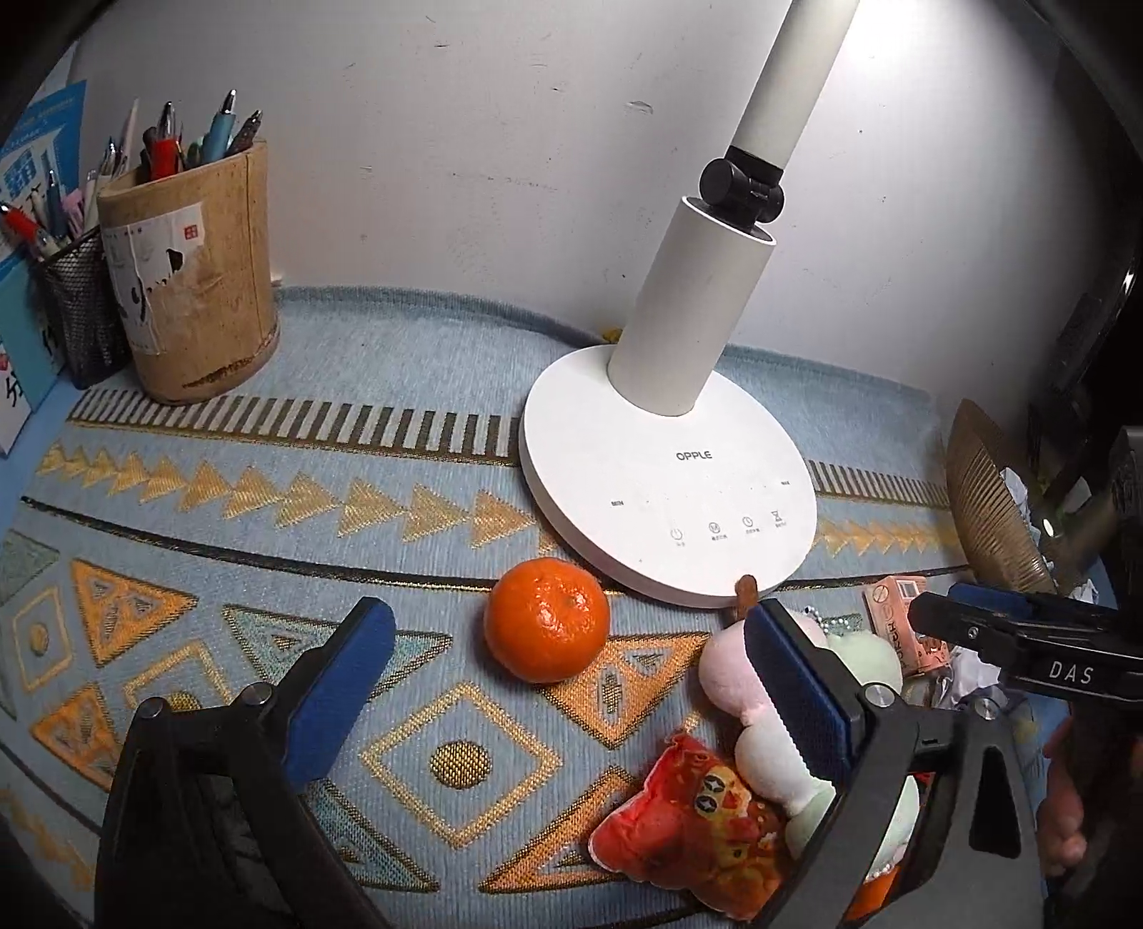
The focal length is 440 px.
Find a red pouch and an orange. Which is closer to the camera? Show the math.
Red pouch: at (686, 822), depth ≈ 9.5 cm
Orange: at (547, 619), depth ≈ 12.0 cm
Depths: 9.5 < 12.0
Closer to the camera: red pouch
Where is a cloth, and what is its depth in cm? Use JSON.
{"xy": [215, 544], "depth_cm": 13.1}
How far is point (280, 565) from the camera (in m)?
0.137
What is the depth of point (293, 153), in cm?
15.5
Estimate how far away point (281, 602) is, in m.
0.128
